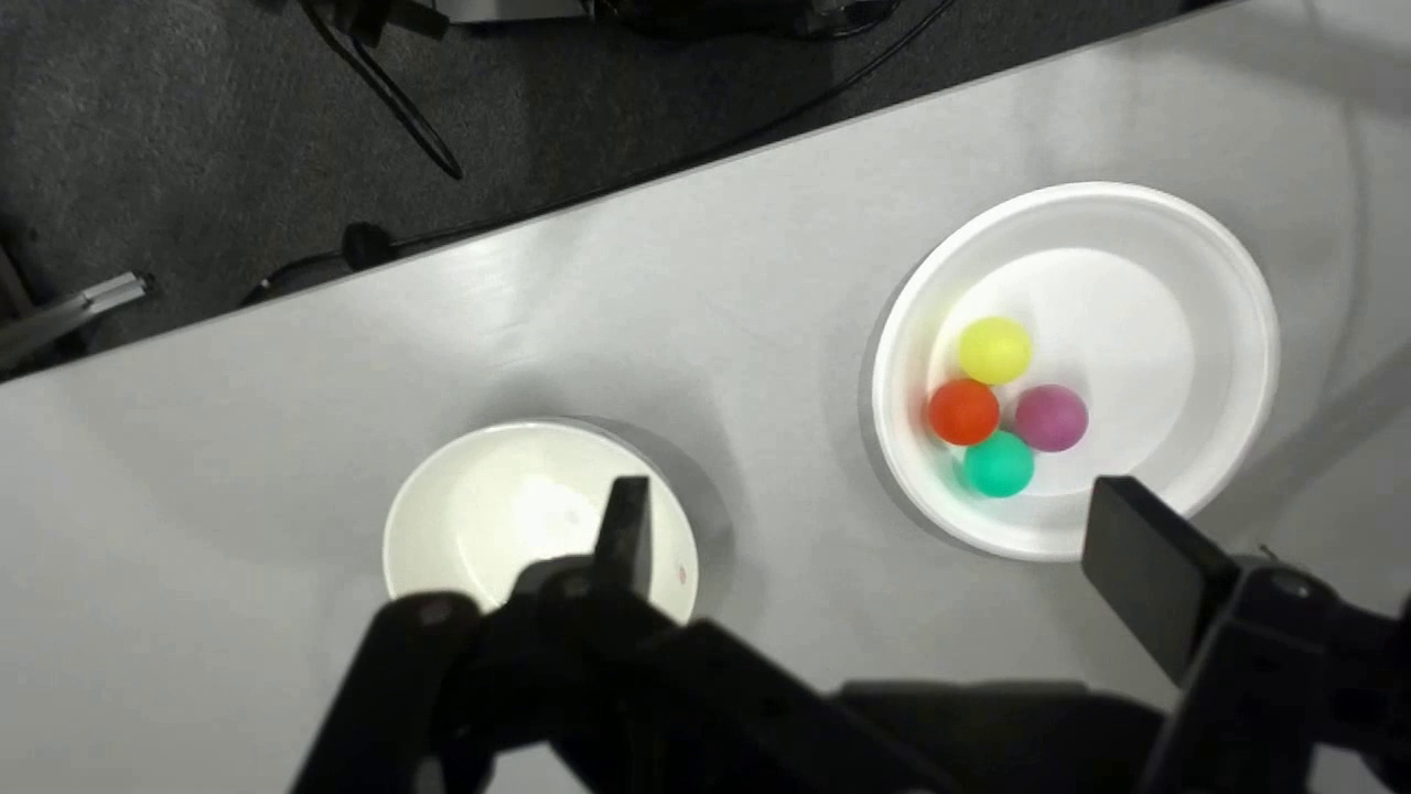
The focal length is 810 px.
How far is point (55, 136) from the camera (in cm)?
122.5
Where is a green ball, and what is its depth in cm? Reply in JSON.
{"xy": [999, 463], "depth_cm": 45.2}
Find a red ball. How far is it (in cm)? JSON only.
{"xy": [965, 412], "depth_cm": 45.2}
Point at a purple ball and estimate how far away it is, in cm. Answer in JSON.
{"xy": [1053, 417], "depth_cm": 44.8}
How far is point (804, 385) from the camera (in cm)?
49.5
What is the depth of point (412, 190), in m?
1.224
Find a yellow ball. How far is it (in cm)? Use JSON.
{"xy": [995, 350], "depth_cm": 44.8}
